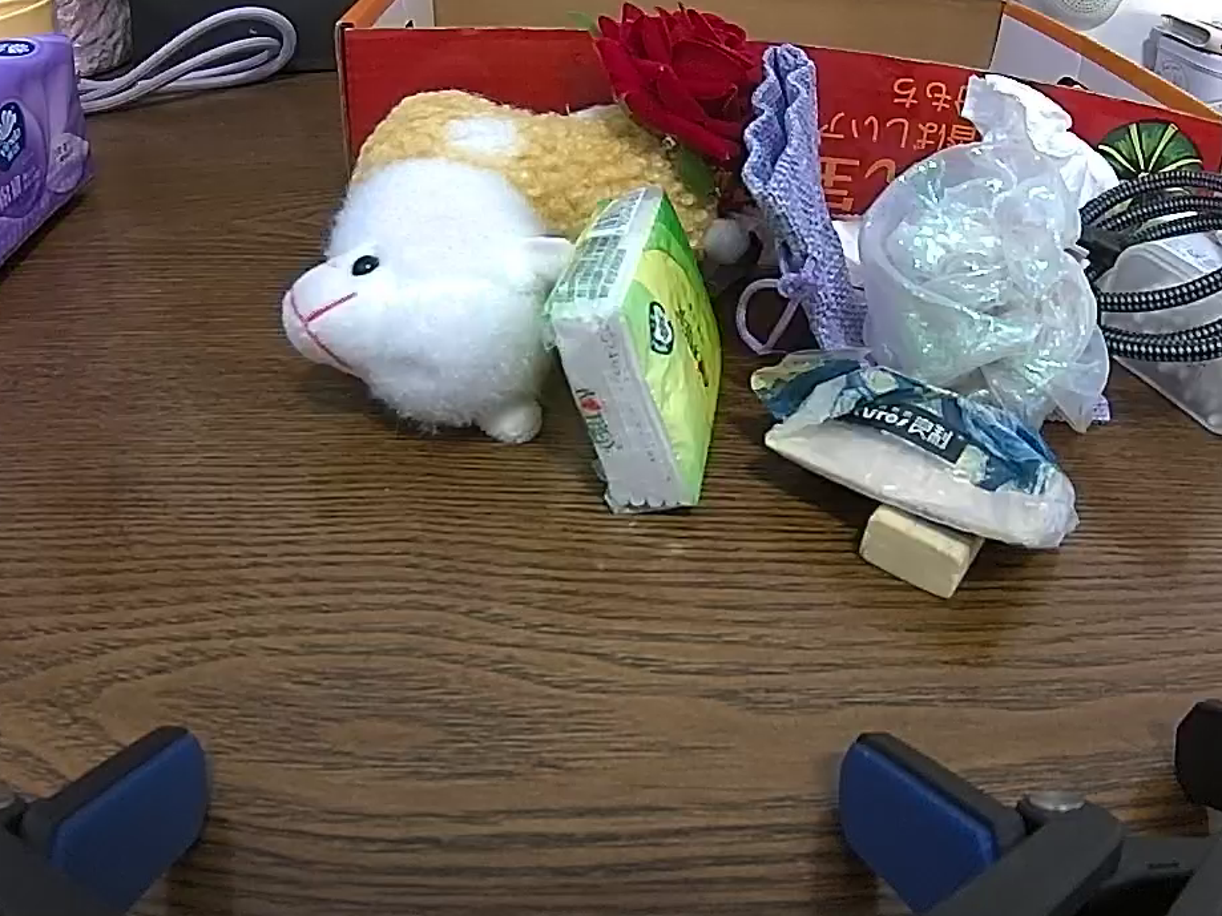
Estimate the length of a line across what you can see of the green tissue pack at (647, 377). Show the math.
Physical size ≈ 6.8 cm
Edge pixels: (600, 211), (684, 507)
Size in the image = √((684 − 600)² + (507 − 211)²) = 308 px
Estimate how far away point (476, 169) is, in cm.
23.9
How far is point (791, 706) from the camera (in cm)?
16.8
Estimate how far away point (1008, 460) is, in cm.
18.2
